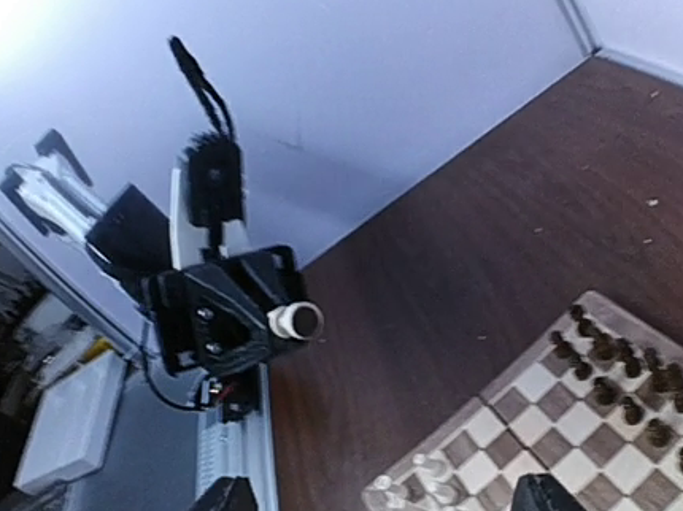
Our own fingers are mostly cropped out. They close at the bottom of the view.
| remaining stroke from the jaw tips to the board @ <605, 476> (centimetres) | 17.2 |
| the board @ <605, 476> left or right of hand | right |
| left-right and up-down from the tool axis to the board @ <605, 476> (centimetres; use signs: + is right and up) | [16.6, -22.1] |
